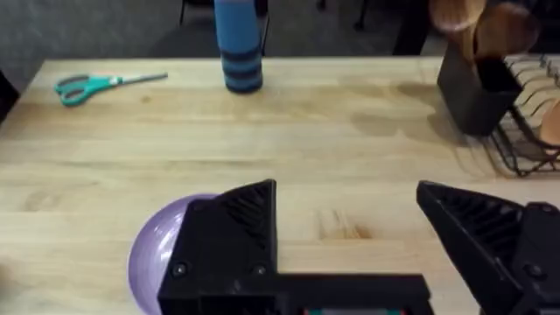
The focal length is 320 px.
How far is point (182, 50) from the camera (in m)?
1.48
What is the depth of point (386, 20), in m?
2.31
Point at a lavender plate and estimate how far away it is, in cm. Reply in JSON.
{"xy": [161, 250], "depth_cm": 43.1}
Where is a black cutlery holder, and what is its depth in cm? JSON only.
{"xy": [477, 83], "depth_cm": 44.9}
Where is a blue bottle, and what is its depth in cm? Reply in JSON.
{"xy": [238, 44], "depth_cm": 55.3}
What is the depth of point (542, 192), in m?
0.49
